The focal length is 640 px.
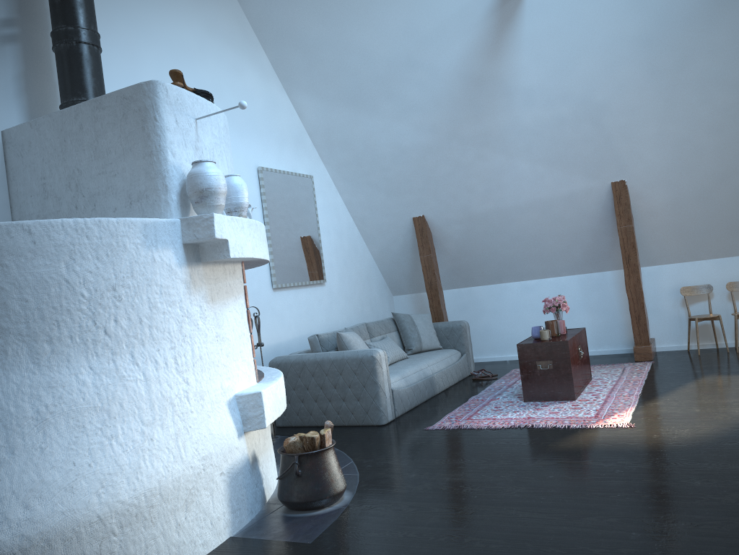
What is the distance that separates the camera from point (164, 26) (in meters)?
5.30

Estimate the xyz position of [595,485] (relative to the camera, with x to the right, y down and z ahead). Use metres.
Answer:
(1.14, 1.04, 3.21)

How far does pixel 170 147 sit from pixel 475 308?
5.47 meters

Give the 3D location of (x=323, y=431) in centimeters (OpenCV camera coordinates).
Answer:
(-25, 84, 349)

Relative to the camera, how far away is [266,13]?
20.5ft

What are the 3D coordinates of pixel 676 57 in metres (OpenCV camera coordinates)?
(2.65, -1.90, 5.53)

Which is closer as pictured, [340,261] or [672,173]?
[672,173]

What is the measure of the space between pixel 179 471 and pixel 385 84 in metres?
4.67

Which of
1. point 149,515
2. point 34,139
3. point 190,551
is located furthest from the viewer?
point 34,139

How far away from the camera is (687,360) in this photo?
251 inches

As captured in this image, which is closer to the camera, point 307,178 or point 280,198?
point 280,198

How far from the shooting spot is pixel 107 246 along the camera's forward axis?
2873 millimetres

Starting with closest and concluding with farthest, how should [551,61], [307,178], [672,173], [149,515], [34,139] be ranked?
[149,515]
[34,139]
[551,61]
[672,173]
[307,178]

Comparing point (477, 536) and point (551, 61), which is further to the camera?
point (551, 61)

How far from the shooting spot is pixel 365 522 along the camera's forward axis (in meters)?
3.11

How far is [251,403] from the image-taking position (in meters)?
3.42

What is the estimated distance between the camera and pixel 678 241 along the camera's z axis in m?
6.81

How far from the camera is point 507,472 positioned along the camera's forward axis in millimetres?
3602

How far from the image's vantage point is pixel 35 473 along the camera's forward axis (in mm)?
2414

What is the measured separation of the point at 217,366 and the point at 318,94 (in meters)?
4.17

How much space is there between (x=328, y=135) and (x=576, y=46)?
2.71m

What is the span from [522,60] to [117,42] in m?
3.50

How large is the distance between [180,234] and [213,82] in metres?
3.04
